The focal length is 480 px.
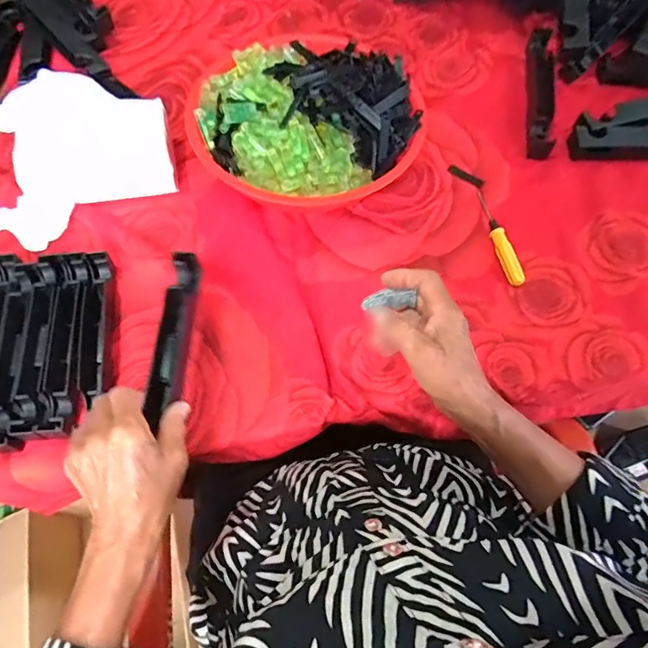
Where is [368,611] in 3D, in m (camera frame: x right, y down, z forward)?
(0.023, 0.153, 0.246)

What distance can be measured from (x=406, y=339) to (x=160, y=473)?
207 mm

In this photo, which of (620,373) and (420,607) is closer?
(420,607)

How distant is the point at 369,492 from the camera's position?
0.38m

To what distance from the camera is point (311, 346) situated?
0.49m

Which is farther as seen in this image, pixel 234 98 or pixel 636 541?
pixel 234 98

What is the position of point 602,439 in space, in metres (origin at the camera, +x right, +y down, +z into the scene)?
(0.446, 0.190, 0.796)

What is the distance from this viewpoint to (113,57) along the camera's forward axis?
0.69 metres

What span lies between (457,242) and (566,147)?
0.20 metres

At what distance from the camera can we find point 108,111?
21.38 inches

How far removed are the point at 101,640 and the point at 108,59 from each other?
2.352 feet

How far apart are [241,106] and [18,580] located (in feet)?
2.56

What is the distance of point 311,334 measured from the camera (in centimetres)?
49.9

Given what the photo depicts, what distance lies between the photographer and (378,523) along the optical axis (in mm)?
339

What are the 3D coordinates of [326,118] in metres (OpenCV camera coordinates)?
(0.000, -0.221, 0.550)

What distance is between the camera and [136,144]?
554 mm

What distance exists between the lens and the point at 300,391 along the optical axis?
46.3 centimetres

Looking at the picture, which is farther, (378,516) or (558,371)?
(558,371)

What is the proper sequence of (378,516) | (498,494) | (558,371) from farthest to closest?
(558,371) > (498,494) > (378,516)

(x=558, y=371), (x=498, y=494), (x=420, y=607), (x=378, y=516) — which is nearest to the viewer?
(x=420, y=607)

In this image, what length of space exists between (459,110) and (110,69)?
0.47 meters

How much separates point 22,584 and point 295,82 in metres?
0.82

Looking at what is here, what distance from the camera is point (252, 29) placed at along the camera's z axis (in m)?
0.72
